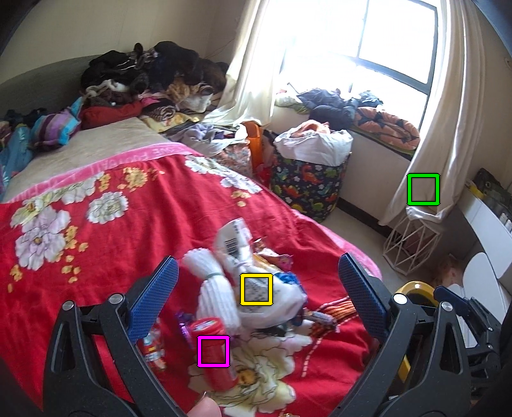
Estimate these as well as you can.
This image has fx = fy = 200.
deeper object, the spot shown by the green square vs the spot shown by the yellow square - the spot shown by the green square
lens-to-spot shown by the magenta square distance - 14.3 cm
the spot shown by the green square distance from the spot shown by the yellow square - 138.0 cm
